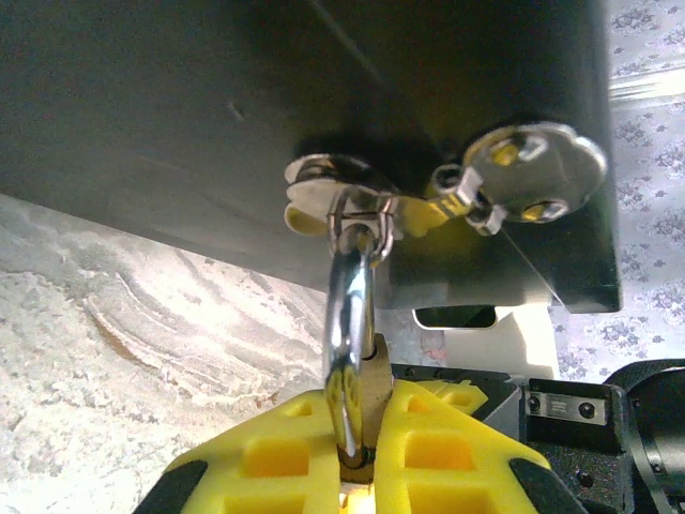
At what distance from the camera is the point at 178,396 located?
0.121 meters

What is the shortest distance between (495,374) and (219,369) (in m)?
0.106

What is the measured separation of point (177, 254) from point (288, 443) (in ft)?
0.230

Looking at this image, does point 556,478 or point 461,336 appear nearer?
point 556,478

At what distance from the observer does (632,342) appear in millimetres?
623

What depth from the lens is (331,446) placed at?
67 millimetres

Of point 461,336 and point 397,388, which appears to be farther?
point 461,336

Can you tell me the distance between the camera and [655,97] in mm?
693

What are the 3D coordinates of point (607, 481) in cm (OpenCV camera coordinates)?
(9.0, 7.7, 14.3)

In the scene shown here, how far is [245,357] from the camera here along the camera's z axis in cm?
14.1

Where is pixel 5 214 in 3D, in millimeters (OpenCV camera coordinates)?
(-71, -9, 86)

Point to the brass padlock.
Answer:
(375, 359)

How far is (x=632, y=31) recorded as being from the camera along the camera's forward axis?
618 mm

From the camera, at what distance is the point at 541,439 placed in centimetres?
16.5

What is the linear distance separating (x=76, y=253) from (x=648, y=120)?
2.827 ft

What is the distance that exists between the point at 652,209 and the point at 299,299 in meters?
0.713

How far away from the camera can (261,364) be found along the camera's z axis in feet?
0.484

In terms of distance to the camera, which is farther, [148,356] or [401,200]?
[148,356]
